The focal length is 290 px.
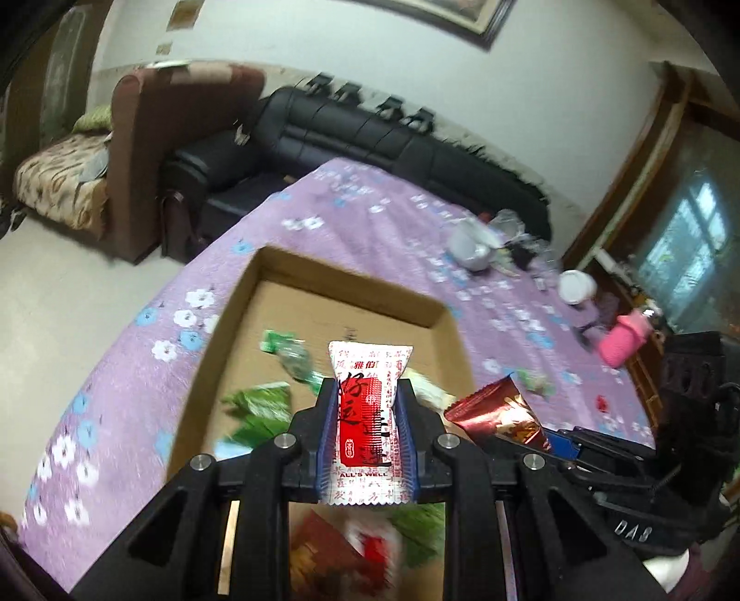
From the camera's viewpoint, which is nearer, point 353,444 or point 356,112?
point 353,444

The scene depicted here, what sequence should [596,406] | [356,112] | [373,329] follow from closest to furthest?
[373,329] < [596,406] < [356,112]

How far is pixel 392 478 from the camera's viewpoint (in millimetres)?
92

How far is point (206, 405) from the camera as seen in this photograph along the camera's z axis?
15.4 cm

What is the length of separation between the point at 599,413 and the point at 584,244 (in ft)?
4.982

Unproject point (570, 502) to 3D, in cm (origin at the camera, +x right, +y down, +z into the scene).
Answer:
(5.2, 4.8, 4.6)

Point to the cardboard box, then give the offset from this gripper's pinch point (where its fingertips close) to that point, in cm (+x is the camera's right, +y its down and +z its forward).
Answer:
[221,333], offset (-10.0, -2.1, 4.9)

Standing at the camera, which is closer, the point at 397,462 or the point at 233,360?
the point at 397,462

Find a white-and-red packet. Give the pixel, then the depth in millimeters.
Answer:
(367, 416), 108 millimeters

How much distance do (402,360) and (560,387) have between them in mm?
356

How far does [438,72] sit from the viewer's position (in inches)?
44.23

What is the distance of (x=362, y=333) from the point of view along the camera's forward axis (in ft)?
0.868

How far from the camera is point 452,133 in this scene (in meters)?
1.359

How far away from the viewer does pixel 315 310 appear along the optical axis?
0.260m

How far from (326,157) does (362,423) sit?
1434 millimetres

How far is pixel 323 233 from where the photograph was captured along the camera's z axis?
1.158 ft

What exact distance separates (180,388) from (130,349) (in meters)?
0.054

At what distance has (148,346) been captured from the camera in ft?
0.533

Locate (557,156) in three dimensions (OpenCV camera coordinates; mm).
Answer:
(1198, -982, 1297)
